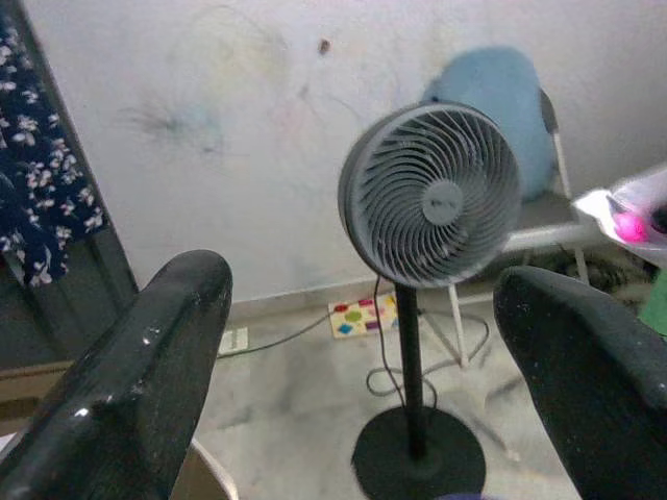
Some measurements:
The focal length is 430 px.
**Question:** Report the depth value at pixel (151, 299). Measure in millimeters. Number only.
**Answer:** 71

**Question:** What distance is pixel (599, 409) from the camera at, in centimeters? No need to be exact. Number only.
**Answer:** 7

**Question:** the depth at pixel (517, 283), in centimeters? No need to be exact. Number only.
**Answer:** 9

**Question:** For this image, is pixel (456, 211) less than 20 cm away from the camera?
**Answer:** Nope.

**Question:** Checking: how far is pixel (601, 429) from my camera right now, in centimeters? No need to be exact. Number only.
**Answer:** 7

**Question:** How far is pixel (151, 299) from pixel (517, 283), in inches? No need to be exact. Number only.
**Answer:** 3

